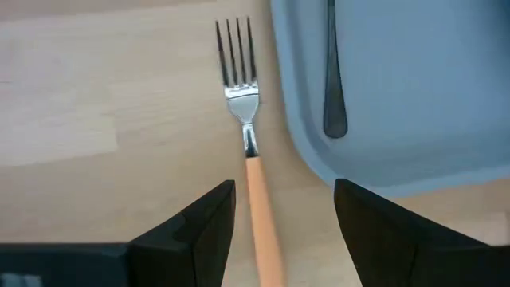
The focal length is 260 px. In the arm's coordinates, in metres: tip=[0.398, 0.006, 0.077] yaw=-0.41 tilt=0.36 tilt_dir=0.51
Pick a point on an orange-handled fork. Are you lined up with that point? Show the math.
Orange-handled fork: at (248, 119)
Where the gripper would land: (252, 169)
Error right in the image ~ -0.003 m
Error up in the image ~ 0.032 m
Image right, in the arm's axes = (cos(yaw), sin(yaw)) = (cos(-0.41), sin(-0.41)) = (0.917, -0.399)
Image up, in the arm's axes = (-sin(yaw), cos(yaw)) = (0.399, 0.917)
Move = error right * image right + error up * image up = -0.003 * (0.917, -0.399) + 0.032 * (0.399, 0.917) = (0.010, 0.031) m
Target = tip + move = (0.398, 0.006) + (0.010, 0.031) = (0.408, 0.037) m
Length of the move = sqrt(0.010**2 + 0.031**2) = 0.033 m
Lined up (within 0.02 m)? 0.033 >= 0.02, so no
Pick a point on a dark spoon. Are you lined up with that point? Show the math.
Dark spoon: at (333, 72)
Where the gripper would land: (252, 169)
Error right in the image ~ 0.052 m
Error up in the image ~ 0.063 m
Image right, in the arm's axes = (cos(yaw), sin(yaw)) = (cos(-0.41), sin(-0.41)) = (0.917, -0.399)
Image up, in the arm's axes = (-sin(yaw), cos(yaw)) = (0.399, 0.917)
Move = error right * image right + error up * image up = 0.052 * (0.917, -0.399) + 0.063 * (0.399, 0.917) = (0.073, 0.037) m
Target = tip + move = (0.398, 0.006) + (0.073, 0.037) = (0.471, 0.043) m
Length of the move = sqrt(0.073**2 + 0.037**2) = 0.082 m
Lined up (within 0.02 m)? 0.082 >= 0.02, so no
